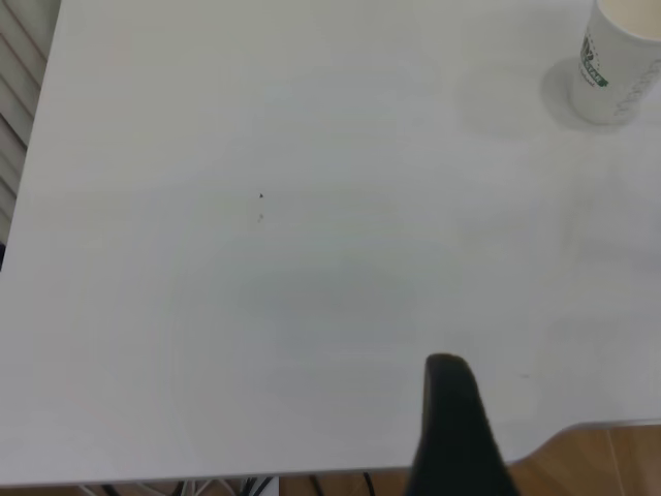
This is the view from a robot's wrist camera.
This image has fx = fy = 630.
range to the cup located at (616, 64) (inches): 20
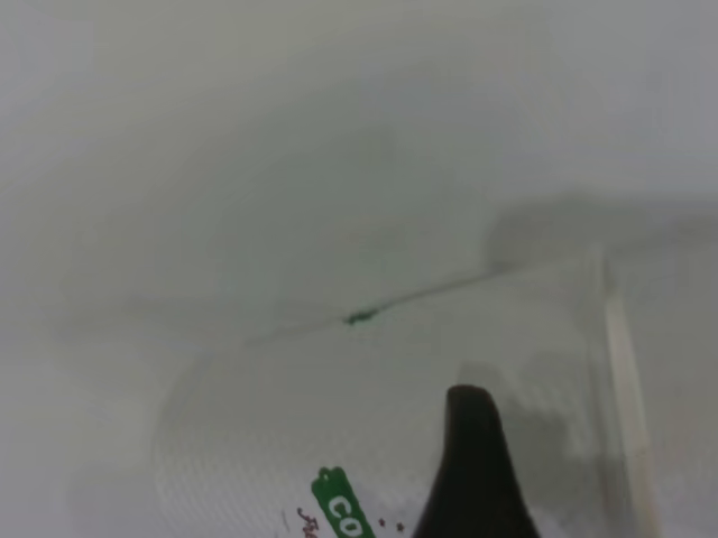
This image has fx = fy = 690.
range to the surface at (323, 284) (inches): 9
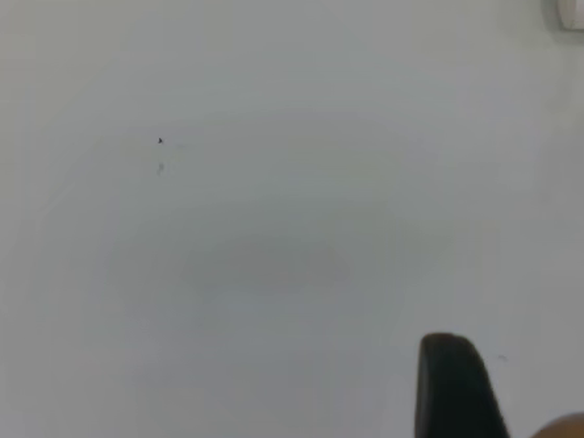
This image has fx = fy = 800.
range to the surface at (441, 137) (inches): 22
